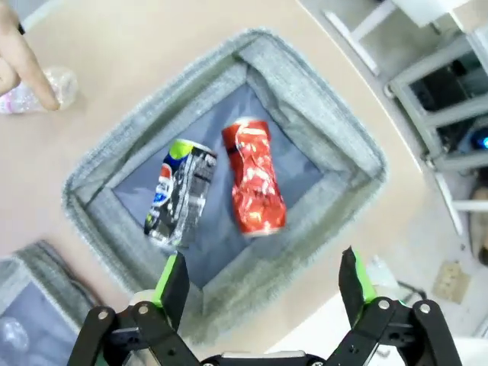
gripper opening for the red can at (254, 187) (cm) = 4.5
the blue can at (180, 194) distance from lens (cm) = 26.8
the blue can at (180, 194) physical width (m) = 0.055
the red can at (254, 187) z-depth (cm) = 28.9
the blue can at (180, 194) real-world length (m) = 0.113
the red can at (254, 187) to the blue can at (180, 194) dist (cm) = 7.7
